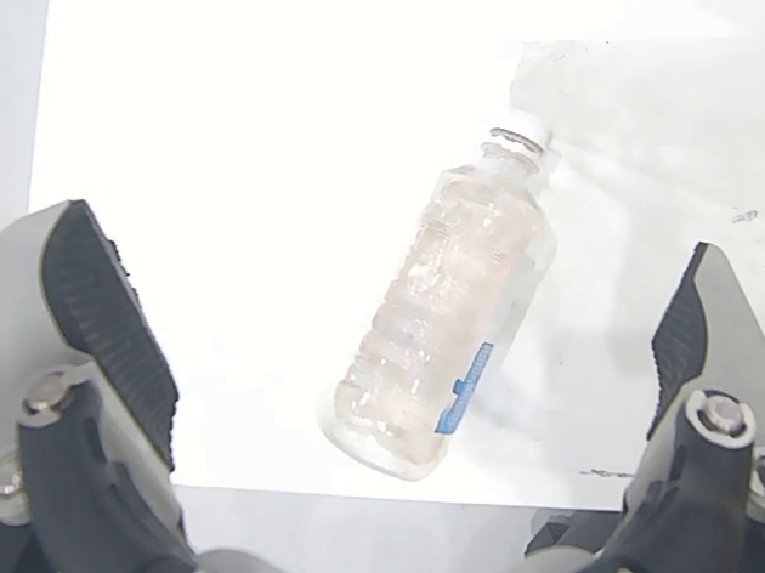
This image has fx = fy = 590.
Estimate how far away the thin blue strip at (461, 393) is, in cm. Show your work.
Physical size ≈ 4.6 cm
Opposite edges: (442, 435), (485, 343)
Size in the image = √((485 − 442)² + (435 − 343)²) = 102 px
Depth = focal length × physical size / size in the image = 590 × 4.6 / 102 = 26.6 cm
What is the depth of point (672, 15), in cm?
31.9
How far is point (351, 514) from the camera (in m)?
0.852
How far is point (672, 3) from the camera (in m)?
0.320
